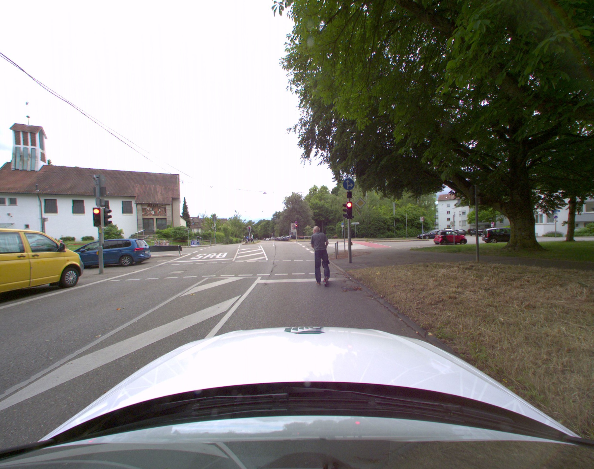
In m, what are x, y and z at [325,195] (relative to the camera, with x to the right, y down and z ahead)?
(8.60, -11.29, 71.58)

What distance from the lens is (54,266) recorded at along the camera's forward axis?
762cm

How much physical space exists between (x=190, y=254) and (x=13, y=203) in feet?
137

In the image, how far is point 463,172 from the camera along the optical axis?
14203mm

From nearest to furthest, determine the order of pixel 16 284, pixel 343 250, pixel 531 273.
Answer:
pixel 531 273 → pixel 16 284 → pixel 343 250

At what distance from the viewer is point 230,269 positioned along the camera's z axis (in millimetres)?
10892

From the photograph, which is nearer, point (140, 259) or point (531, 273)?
point (531, 273)

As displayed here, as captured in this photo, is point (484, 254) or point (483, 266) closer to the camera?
point (483, 266)

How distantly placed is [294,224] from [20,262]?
47.7 metres

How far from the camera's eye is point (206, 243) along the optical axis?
4479 cm

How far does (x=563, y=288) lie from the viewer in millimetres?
4285

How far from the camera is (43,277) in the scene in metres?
7.25

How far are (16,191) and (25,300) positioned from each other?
46278 mm

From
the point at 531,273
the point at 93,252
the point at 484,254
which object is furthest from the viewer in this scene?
the point at 93,252

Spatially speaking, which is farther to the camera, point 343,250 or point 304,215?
point 304,215

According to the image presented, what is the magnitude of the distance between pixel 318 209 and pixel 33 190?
169ft

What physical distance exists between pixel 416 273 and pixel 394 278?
2.79 feet

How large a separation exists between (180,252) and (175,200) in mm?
27285

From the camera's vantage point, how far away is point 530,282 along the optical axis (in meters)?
4.91

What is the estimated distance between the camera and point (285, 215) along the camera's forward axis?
5252 cm

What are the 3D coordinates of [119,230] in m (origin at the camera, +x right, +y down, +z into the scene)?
(-22.82, -0.44, 31.23)

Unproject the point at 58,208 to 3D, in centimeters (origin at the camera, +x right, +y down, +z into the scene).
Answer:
(-3772, -408, 3868)

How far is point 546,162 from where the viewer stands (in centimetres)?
1127
